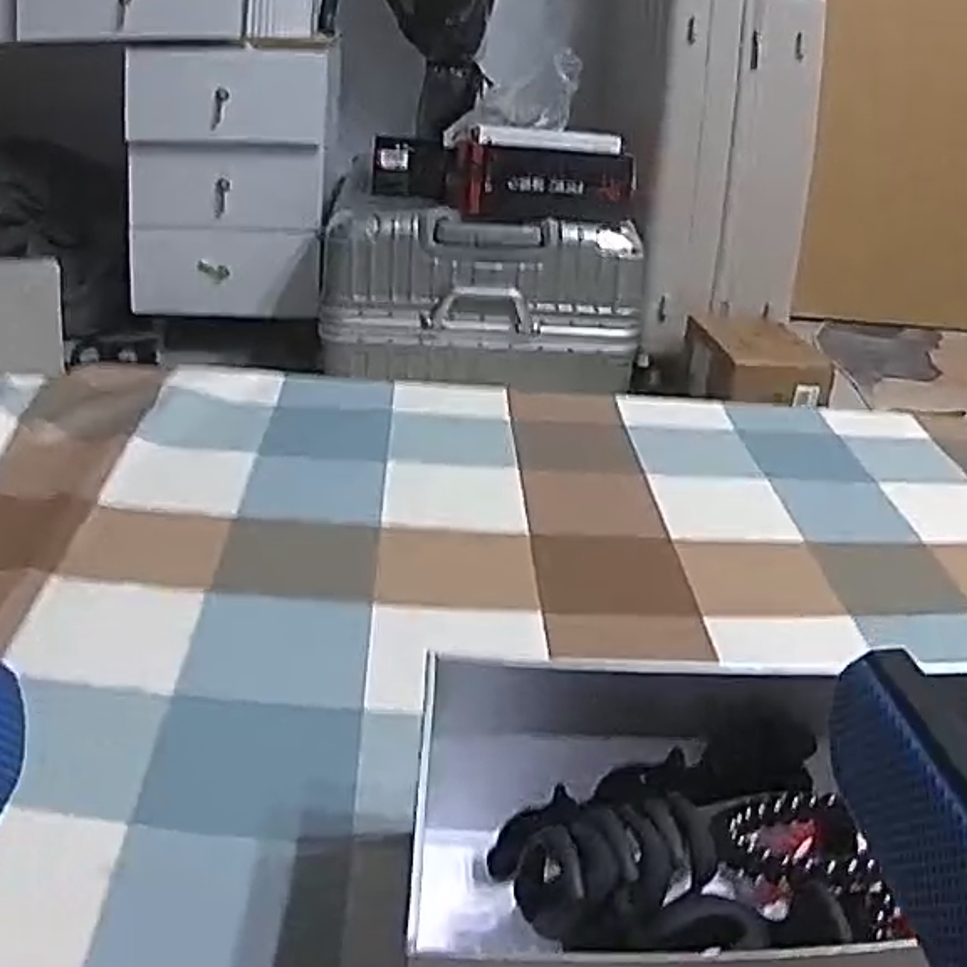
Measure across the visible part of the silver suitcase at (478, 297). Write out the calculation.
Actual size ≈ 47.1 cm
Endpoints: (323, 280), (641, 315)
Size in the image = sqrt((641 - 323)^2 + (315 - 280)^2) = 320 px
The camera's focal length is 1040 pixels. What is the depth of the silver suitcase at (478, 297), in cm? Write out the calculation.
Distance from the camera = focal length * actual size / size in the image = 1040 * 47.1 / 320 = 153.1 cm
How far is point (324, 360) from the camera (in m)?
1.54
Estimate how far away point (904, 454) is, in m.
0.54
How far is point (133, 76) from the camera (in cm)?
159.8
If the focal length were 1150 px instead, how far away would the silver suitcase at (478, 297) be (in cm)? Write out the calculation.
Distance from the camera = focal length * actual size / size in the image = 1150 * 47.1 / 320 = 169.3 cm
